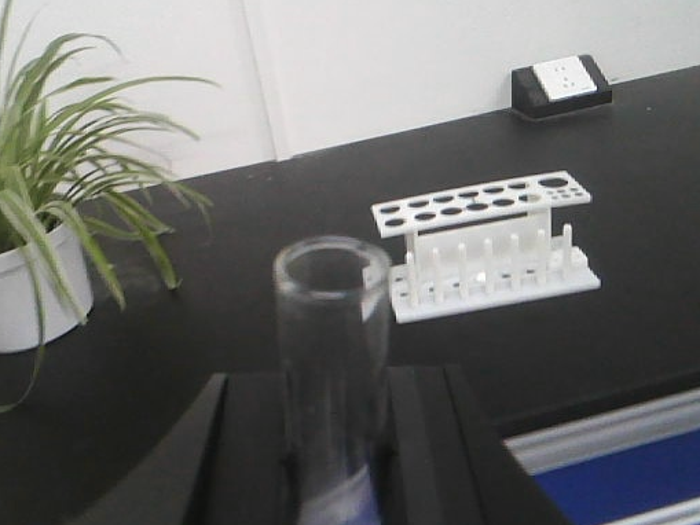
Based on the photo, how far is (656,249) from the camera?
768 mm

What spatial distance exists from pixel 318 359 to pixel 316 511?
0.024 m

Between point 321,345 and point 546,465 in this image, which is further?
point 546,465

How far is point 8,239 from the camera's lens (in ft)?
2.335

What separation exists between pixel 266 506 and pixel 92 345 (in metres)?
0.725

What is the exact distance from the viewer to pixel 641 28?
1.235 m

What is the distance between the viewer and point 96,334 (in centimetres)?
77.3

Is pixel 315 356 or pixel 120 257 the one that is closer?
pixel 315 356

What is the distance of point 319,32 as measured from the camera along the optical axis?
43.42 inches

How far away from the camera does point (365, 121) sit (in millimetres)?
1192

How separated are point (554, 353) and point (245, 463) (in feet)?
1.903

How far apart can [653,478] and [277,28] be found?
0.823 meters

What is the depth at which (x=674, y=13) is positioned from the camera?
1.235m

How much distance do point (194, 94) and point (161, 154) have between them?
0.385 feet

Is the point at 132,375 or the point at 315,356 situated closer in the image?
the point at 315,356

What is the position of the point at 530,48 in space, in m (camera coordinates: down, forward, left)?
(-0.376, 1.203, -0.317)

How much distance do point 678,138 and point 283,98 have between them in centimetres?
61.4

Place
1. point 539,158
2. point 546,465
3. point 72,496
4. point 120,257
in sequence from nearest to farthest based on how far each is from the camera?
point 72,496 < point 546,465 < point 120,257 < point 539,158

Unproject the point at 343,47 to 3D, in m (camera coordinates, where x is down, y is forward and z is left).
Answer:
(-0.357, 1.123, 0.011)

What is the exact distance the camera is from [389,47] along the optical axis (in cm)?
114.3

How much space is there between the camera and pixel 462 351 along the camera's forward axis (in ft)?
2.151

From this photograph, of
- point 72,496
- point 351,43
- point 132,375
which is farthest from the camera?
point 351,43

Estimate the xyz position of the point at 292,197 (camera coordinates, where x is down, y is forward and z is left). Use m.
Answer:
(-0.099, 1.033, 0.087)
